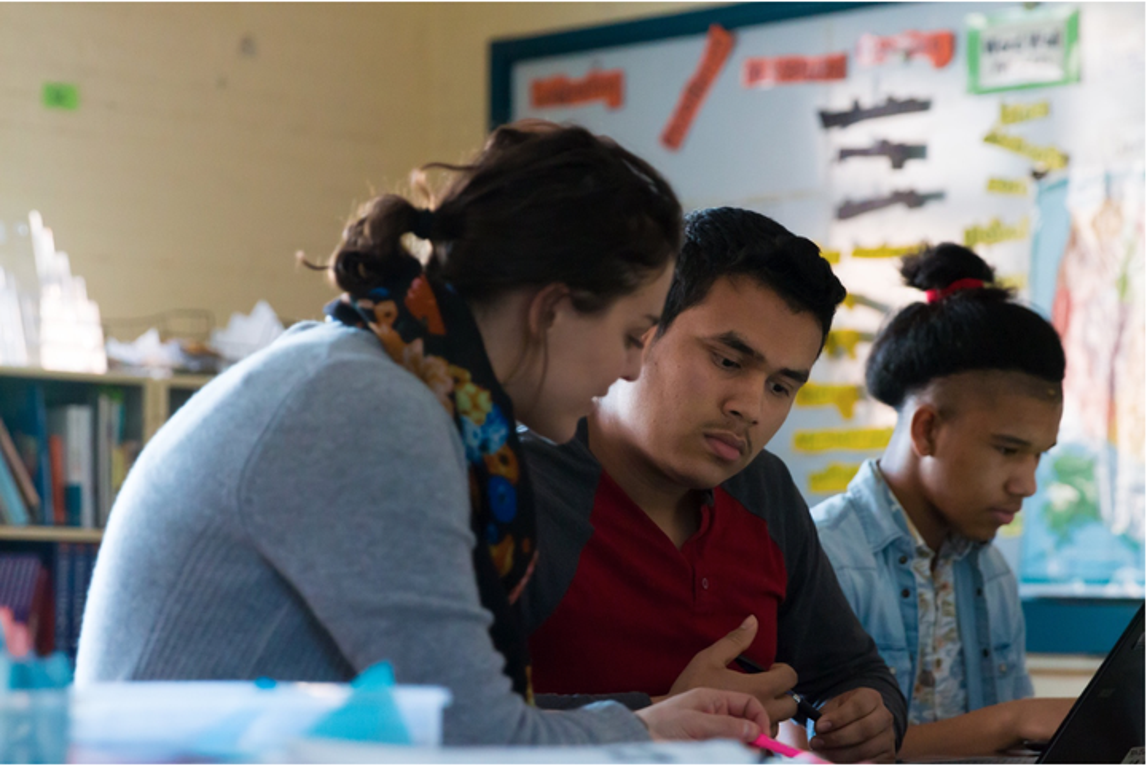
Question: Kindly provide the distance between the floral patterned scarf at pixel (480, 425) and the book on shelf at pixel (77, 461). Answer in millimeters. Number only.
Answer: 2631

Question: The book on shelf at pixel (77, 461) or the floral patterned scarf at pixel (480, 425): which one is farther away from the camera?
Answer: book on shelf

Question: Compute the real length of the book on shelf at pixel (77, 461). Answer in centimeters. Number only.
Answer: 26.1

